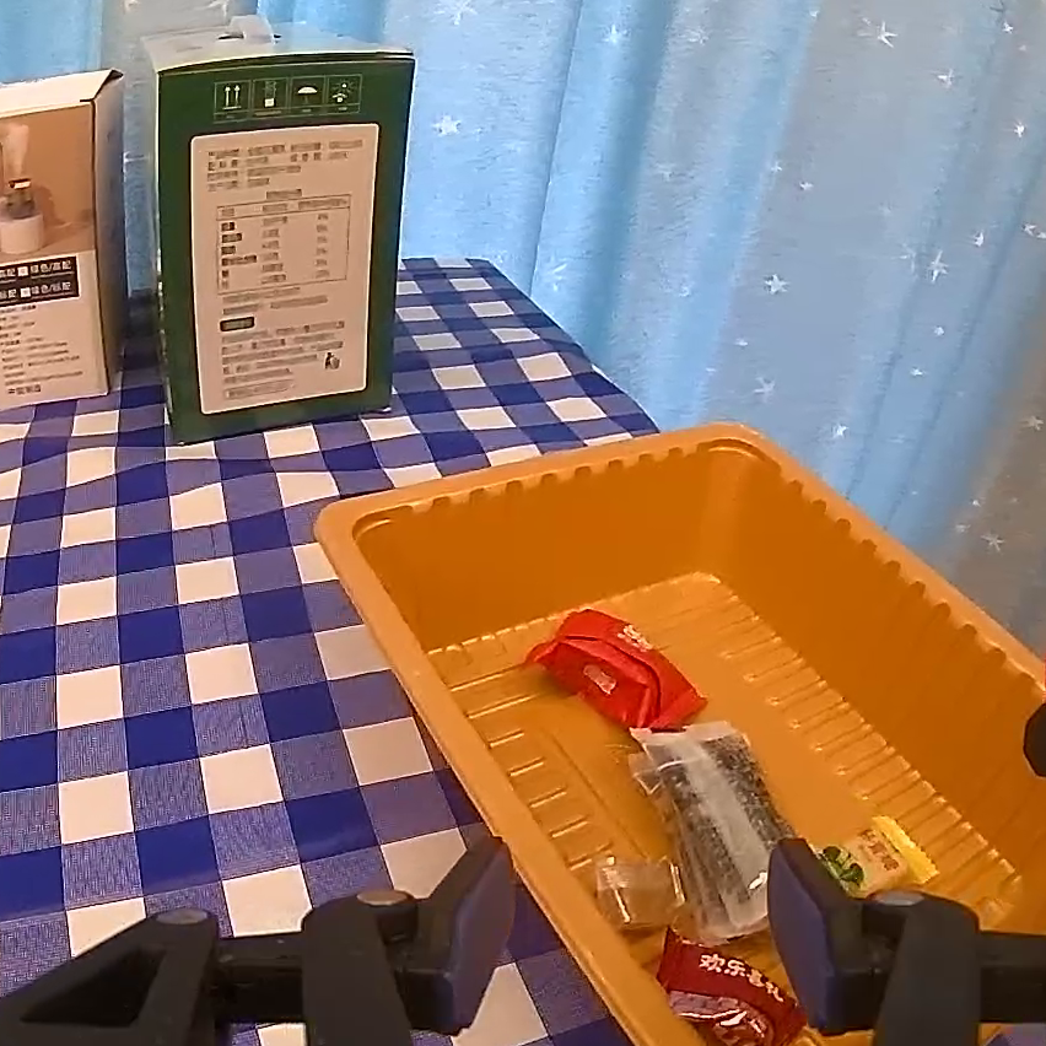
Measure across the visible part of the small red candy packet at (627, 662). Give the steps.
Real size ≈ 3.4 cm
Edges: (596, 709), (645, 637)
Apparent size = √((645 - 596)² + (709 - 637)²) = 87 px
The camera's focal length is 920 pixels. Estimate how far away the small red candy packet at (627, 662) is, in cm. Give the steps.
Depth = focal length · real size / apparent size = 920 · 3.4 / 87 = 36.0 cm
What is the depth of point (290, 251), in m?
0.41
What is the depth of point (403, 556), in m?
0.34
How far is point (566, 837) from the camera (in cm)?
31.1
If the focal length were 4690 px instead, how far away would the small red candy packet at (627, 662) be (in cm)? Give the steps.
Depth = focal length · real size / apparent size = 4690 · 3.4 / 87 = 183.3 cm
